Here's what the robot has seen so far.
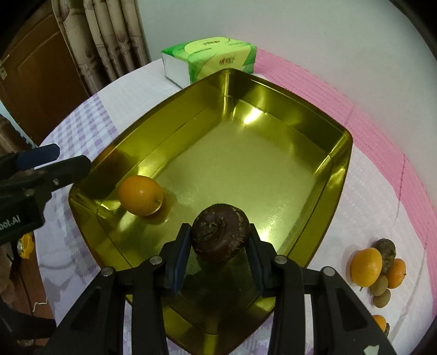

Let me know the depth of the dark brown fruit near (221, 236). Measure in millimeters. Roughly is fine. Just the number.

98

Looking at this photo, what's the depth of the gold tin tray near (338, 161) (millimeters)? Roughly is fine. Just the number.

144

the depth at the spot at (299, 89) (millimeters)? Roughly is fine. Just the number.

243

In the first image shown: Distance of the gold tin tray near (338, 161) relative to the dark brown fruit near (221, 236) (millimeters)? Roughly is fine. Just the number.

146

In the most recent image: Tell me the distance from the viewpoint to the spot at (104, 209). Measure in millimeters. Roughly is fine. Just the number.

148

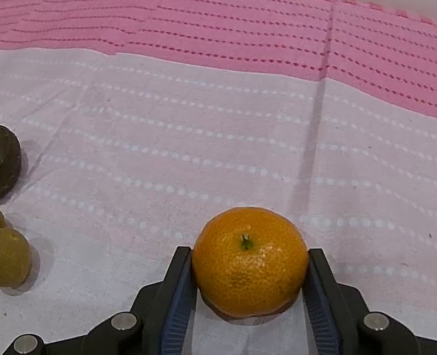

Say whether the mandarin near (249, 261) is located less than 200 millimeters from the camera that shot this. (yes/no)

yes

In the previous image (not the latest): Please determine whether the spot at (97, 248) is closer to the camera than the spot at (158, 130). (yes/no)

yes

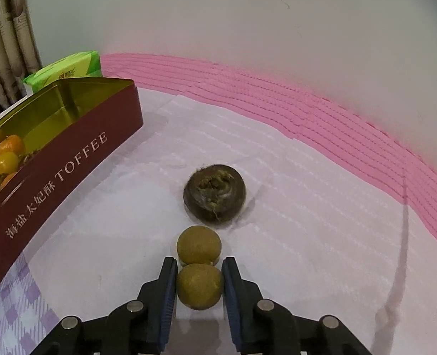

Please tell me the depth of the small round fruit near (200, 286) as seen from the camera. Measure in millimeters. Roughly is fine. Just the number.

98

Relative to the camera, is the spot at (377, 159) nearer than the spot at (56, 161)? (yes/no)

no

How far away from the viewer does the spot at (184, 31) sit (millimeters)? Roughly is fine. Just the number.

360

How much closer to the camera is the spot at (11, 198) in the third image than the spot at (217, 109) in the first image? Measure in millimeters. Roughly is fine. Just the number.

106

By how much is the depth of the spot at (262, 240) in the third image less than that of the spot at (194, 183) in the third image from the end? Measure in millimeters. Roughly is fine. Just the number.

22

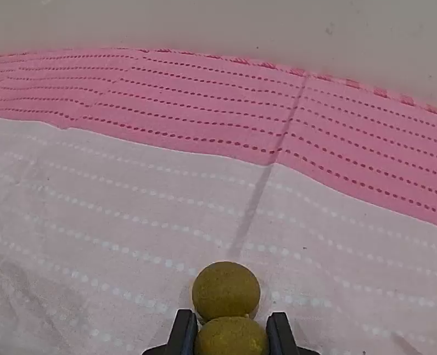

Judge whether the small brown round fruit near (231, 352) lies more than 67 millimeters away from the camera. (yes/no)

yes

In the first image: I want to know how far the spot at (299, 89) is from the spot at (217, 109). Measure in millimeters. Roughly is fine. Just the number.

168

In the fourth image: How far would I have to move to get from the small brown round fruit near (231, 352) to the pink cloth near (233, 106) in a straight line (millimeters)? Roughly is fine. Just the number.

181

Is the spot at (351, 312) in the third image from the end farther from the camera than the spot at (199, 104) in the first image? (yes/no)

no

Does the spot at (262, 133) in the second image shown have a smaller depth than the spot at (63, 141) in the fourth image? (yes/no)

yes

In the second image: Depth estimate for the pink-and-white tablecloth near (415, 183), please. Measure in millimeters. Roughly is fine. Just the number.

148

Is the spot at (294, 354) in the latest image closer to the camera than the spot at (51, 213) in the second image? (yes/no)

yes

